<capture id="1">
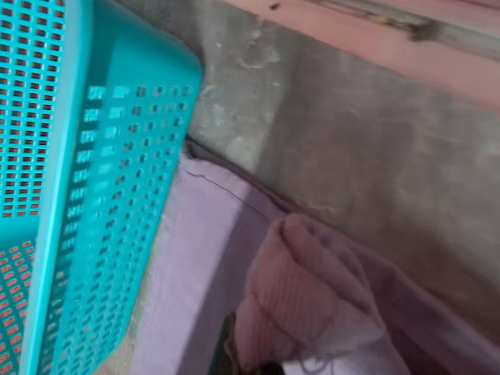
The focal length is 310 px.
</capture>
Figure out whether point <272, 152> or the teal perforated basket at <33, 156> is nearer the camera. point <272, 152>
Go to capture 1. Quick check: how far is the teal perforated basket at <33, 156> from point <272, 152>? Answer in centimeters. 31.0 cm
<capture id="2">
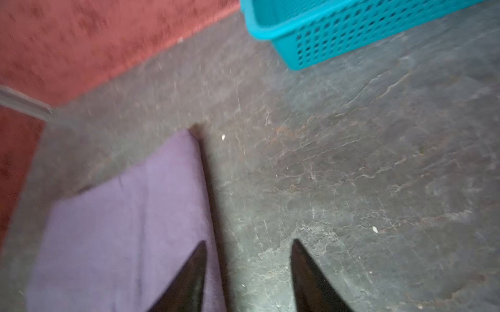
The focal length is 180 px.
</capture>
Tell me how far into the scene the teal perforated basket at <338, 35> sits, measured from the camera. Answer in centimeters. 21.9 cm
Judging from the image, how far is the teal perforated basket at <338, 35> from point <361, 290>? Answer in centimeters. 27.2 cm
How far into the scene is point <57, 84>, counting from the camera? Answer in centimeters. 54.8 cm
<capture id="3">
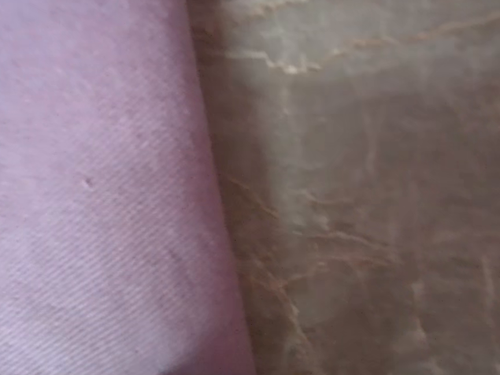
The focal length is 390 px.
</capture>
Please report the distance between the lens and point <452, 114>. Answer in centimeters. 9.6 cm
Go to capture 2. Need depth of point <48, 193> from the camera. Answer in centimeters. 45.1 cm
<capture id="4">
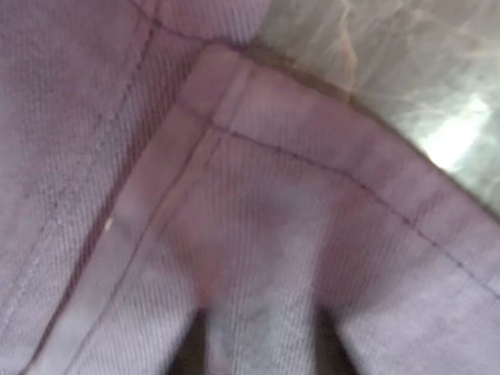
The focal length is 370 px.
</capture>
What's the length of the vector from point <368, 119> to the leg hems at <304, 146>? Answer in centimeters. 1.6 cm
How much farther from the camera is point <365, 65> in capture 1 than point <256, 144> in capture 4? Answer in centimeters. 6.4 cm
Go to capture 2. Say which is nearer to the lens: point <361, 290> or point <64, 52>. point <361, 290>
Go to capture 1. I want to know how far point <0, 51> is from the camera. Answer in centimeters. 27.7 cm
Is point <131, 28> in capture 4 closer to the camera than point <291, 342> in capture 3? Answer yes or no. yes
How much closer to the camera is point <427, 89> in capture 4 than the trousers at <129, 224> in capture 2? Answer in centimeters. 23.0 cm
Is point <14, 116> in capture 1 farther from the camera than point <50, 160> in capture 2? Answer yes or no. no
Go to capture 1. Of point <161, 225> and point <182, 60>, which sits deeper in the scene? point <161, 225>
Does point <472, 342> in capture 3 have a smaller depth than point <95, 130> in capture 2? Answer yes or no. yes
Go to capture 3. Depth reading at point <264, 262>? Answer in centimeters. 10.2 cm
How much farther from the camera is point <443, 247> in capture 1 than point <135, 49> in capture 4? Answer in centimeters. 6.0 cm
